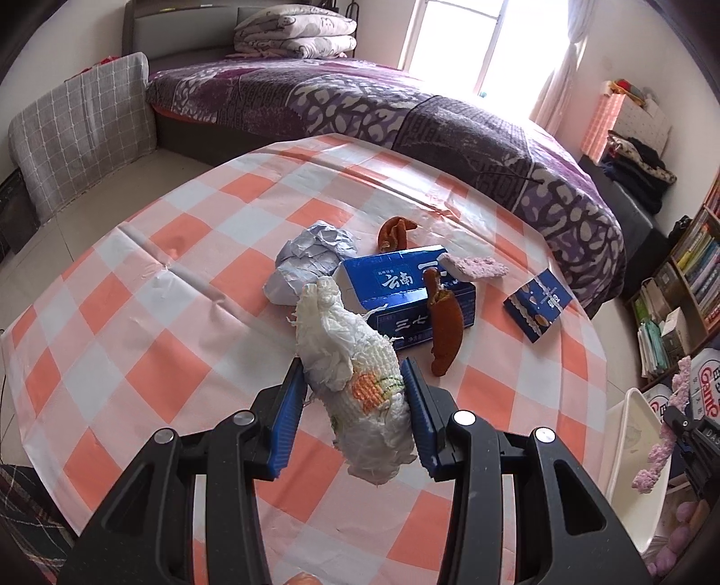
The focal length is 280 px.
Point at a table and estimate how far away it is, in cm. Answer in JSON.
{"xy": [134, 315], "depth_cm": 18.3}
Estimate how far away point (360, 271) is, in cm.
21.2
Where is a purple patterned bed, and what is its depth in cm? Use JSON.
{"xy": [360, 104], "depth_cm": 47.0}
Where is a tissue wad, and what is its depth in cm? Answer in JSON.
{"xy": [355, 373], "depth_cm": 10.0}
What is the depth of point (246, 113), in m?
0.58
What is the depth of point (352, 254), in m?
0.23
